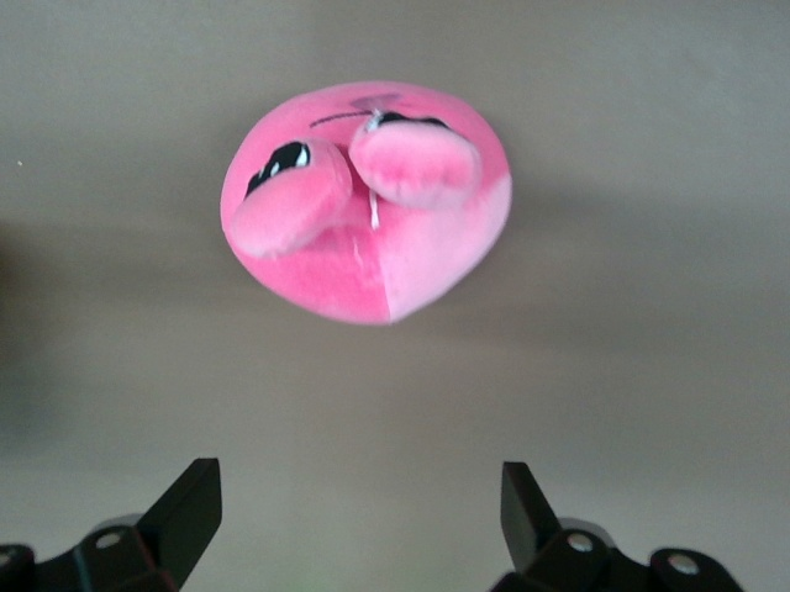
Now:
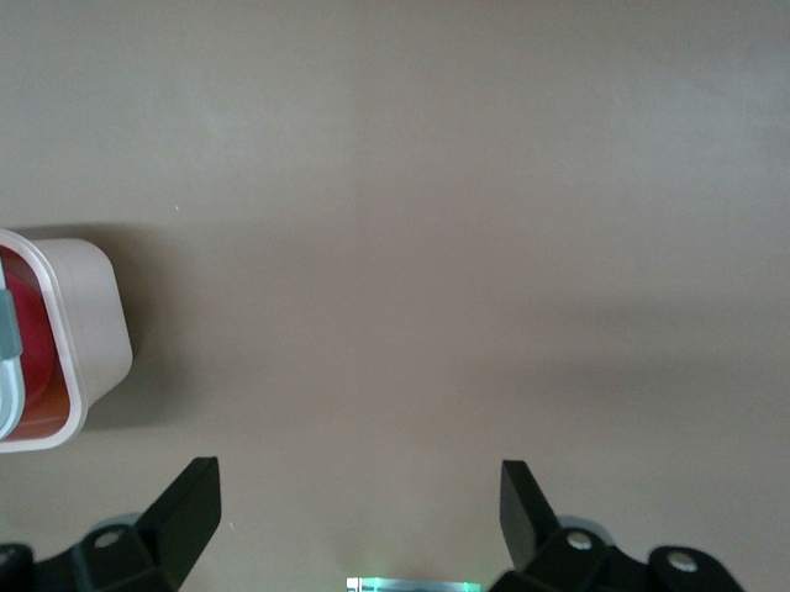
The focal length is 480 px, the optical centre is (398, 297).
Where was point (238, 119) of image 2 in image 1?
[112, 25]
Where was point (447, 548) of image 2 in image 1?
out of view
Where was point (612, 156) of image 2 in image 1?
[692, 163]
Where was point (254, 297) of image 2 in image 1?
[146, 306]
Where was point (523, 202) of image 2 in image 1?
[552, 215]
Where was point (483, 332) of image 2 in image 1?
[466, 379]
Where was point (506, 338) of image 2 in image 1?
[496, 389]
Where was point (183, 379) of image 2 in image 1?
[45, 402]
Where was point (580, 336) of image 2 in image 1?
[592, 394]
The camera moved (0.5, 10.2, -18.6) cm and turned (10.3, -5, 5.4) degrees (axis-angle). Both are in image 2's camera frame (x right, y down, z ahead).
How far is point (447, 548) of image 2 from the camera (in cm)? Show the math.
Match in image 1: out of view, so can't triangulate
Depth by eye ≈ 67.6 cm
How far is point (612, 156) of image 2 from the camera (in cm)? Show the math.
Match in image 1: (692, 163)
Lens distortion: small
Corrected for the turn = (692, 163) rotated by (-10.3, 5, -5.4) degrees = (729, 218)
Shift in x = 729 - 612 = 117 px
Pixels from centre = 729 - 398 = 331 px
Depth = (focal length × move right - pixels from centre × move ahead) / shift = (480 × 0.5 - 331 × (-18.6)) / 117 = (240 - (-6156.6)) / 117 = 6396.6 / 117 = 54.7 cm
